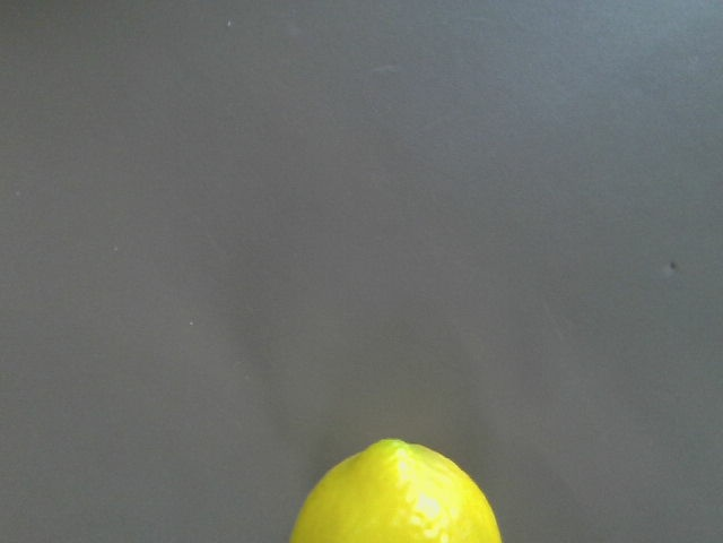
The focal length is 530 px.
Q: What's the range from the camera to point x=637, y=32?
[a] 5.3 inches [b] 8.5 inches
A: b
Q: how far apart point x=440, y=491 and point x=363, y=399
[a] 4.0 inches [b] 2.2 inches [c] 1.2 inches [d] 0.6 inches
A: b
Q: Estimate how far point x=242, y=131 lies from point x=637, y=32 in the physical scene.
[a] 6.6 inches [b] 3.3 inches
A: a
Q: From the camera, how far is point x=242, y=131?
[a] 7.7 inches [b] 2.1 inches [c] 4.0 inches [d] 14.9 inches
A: a
